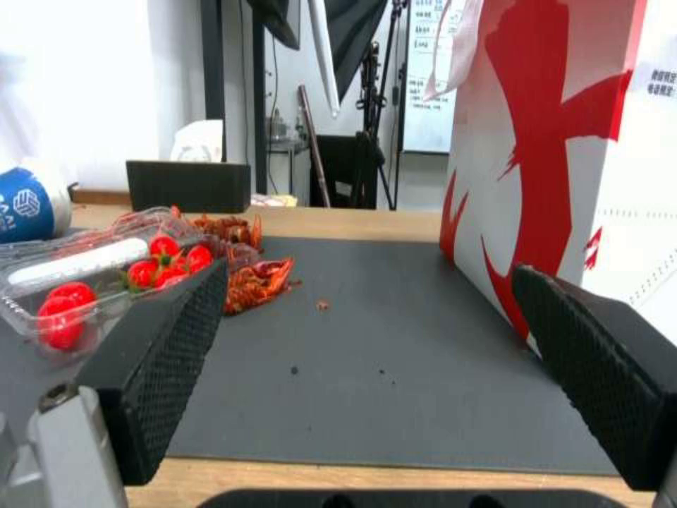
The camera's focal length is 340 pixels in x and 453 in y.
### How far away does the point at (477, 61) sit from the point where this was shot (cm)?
34

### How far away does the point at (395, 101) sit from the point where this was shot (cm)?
248

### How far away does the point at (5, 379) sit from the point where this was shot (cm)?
24

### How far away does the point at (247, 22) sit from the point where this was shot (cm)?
115

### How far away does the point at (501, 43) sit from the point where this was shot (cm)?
30

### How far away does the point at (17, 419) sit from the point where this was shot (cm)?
21

